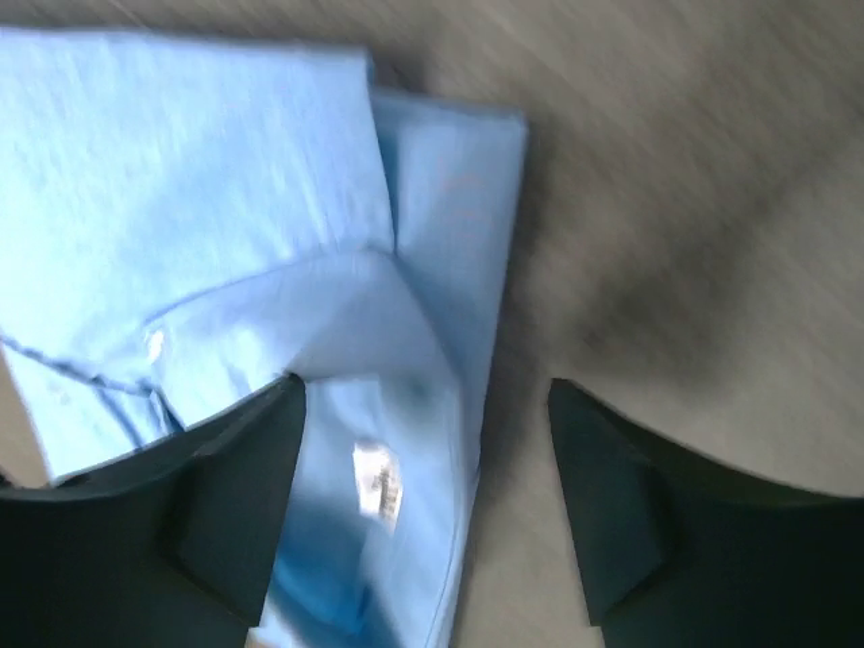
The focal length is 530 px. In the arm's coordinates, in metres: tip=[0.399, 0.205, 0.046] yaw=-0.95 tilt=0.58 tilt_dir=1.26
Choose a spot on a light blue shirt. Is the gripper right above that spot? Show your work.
Light blue shirt: at (230, 216)
Spot straight below the gripper: (432, 376)
Offset right in the picture ≈ -0.070 m
Offset up in the picture ≈ 0.040 m
Picture right, in the arm's axes = (cos(yaw), sin(yaw)) = (cos(-0.95), sin(-0.95)) = (0.582, -0.813)
Picture up, in the arm's axes = (-sin(yaw), cos(yaw)) = (0.813, 0.582)
Move = offset right × picture right + offset up × picture up = -0.070 × (0.582, -0.813) + 0.040 × (0.813, 0.582) = (-0.008, 0.080) m
Goal = tip + move = (0.399, 0.205) + (-0.008, 0.080) = (0.391, 0.285) m
Distance to move = √((-0.008)² + 0.080²) = 0.080 m
Lined up (within 0.02 m)? 0.080 ≥ 0.02, so no
